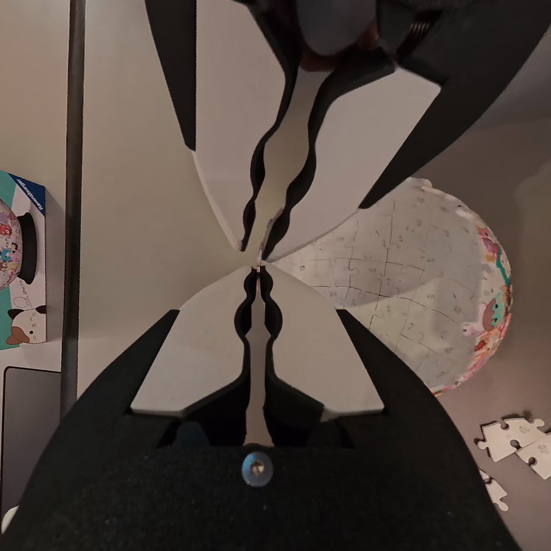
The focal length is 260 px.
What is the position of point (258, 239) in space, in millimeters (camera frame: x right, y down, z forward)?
(-18, -34, 254)

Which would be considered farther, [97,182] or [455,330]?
[97,182]

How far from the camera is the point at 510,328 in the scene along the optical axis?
208 millimetres

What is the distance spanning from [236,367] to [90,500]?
0.128ft

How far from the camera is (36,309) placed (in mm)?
289

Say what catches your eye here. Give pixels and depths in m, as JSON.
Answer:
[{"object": "half-built puzzle ball", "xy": [421, 296], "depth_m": 0.151}, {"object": "grey laptop", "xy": [31, 414], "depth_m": 0.295}]

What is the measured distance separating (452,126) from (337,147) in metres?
0.031

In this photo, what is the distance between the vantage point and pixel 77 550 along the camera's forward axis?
0.118 ft

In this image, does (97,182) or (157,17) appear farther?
(97,182)

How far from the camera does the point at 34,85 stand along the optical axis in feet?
1.065

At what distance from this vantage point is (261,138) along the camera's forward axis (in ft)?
0.289

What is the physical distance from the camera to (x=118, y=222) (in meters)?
0.287

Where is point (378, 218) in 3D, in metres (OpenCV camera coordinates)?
(0.070, -0.038, 0.186)

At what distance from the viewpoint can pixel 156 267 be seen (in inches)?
10.79

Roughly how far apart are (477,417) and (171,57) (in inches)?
11.30

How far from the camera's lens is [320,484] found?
46 mm

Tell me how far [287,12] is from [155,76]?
0.936 ft

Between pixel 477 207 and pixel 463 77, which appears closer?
pixel 463 77
